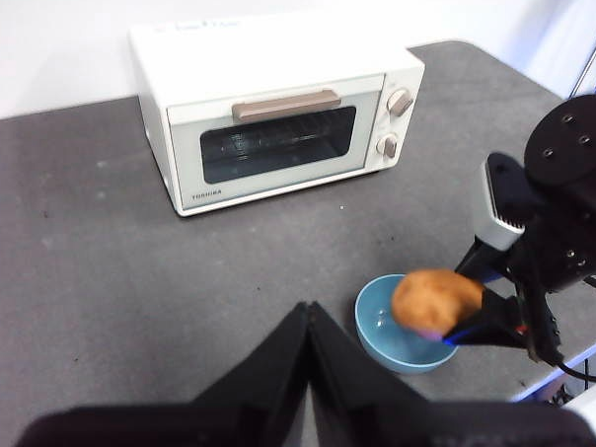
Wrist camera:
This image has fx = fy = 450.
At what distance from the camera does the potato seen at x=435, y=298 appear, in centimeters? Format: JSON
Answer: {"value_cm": 41.6}
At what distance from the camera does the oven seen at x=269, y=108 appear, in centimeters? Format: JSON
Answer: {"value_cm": 52.7}
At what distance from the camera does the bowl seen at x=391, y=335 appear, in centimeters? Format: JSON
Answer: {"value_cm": 52.9}
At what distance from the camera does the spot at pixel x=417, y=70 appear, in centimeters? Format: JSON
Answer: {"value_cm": 61.0}
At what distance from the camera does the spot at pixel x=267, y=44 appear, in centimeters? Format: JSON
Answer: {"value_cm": 61.0}
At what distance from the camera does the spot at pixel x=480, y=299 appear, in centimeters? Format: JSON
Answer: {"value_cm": 40.2}
